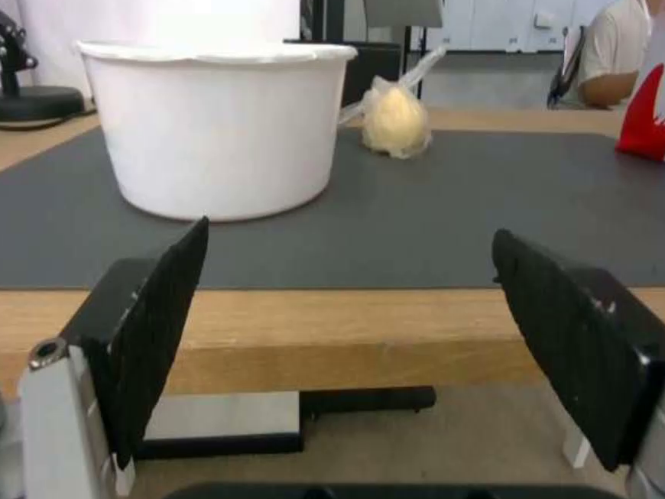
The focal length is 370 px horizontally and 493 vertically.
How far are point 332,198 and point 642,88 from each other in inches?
17.36

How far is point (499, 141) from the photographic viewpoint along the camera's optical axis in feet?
1.694

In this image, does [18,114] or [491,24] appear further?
[491,24]

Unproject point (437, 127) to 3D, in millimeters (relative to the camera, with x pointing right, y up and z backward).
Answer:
(166, 145, -590)

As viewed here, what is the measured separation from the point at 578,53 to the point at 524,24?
95.4 cm

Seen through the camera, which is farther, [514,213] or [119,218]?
[514,213]

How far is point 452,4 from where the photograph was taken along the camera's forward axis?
272.5 centimetres

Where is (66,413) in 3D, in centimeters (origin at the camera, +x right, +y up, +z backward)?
(-4.6, -2.1, -6.2)

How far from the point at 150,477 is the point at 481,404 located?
3.499ft

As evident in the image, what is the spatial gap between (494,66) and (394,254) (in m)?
3.278

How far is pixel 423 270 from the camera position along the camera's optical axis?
22.8cm

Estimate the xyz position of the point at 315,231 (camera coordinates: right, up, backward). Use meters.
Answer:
(-0.012, 0.009, -0.262)

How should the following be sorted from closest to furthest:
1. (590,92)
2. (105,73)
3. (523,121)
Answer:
(105,73), (523,121), (590,92)

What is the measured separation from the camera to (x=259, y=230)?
25.9 centimetres

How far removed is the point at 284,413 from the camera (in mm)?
1108

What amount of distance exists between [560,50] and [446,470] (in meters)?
2.888

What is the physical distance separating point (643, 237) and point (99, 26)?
34.90 inches

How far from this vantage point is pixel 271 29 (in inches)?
29.63

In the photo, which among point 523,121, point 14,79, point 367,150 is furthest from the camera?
point 523,121

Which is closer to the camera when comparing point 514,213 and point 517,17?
point 514,213

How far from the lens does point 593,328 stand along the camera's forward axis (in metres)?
0.084

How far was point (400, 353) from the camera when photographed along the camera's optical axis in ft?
0.597

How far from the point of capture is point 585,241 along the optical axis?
10.58 inches
